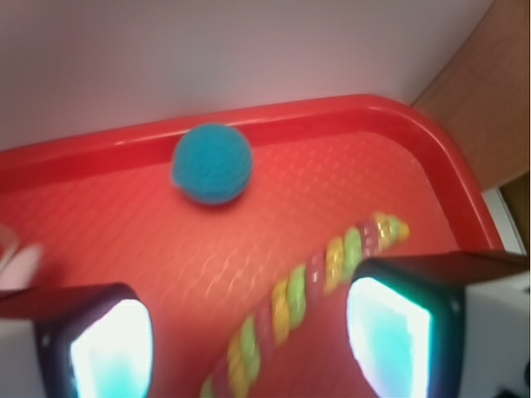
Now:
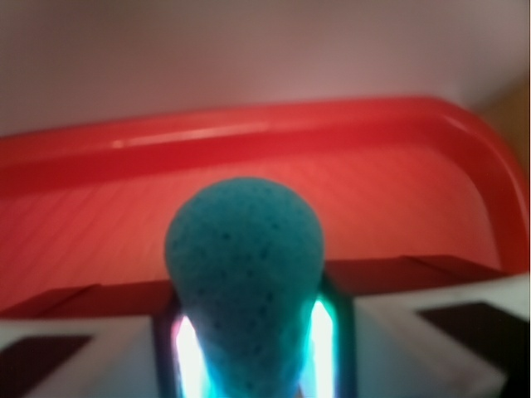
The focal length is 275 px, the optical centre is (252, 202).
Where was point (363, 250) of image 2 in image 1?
[331, 203]
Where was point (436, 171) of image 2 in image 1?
[384, 149]
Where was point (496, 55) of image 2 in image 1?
[414, 60]
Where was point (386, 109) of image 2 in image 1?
[339, 106]
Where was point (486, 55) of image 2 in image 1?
[406, 61]
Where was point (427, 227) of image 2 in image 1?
[379, 188]
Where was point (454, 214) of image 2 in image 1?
[400, 178]
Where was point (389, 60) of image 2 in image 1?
[334, 71]
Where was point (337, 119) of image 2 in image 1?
[304, 114]
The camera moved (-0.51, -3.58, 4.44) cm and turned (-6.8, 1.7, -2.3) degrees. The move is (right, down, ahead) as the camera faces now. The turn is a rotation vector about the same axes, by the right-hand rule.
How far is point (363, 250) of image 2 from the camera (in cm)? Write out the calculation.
Match in image 1: (331, 203)
Lens distortion: small
Without the rotation = (331, 203) rotated by (6.8, -1.7, 2.3) degrees = (323, 173)
Parallax in y = 173 - 250 = -77 px
Pixels from centre = 173 - 202 = -29 px
Depth = (focal length · move down - pixels from centre · move ahead) / parallax = (275 · (-3.58) - (-29) · 4.44) / (-77) = (-984.5 - (-128.76)) / (-77) = -855.74 / (-77) = 11.1 cm
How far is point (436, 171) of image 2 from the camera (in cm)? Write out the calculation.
Match in image 1: (384, 149)
Lens distortion: too large to triangulate
Estimated depth ≈ 12.2 cm
